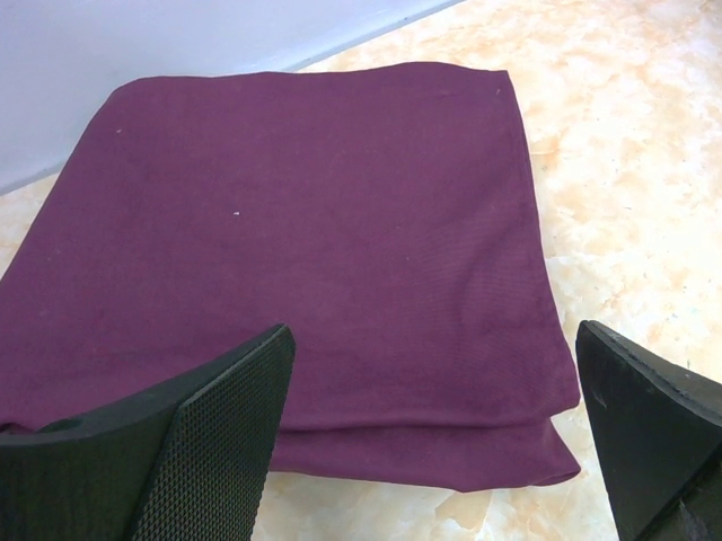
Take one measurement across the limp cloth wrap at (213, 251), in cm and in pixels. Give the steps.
Physical span: about 36.0 cm
Opposite edges: (29, 232), (550, 288)
Span in pixels = sqrt((550 - 29)^2 + (288 - 232)^2) = 524 px
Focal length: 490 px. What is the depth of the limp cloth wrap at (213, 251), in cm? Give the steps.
Depth = focal length * physical span / span in pixels = 490 * 36.0 / 524 = 33.7 cm
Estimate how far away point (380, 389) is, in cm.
27.6
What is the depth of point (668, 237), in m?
0.412
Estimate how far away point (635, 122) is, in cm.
48.0
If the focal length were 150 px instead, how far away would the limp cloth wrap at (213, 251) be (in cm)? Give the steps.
Depth = focal length * physical span / span in pixels = 150 * 36.0 / 524 = 10.3 cm
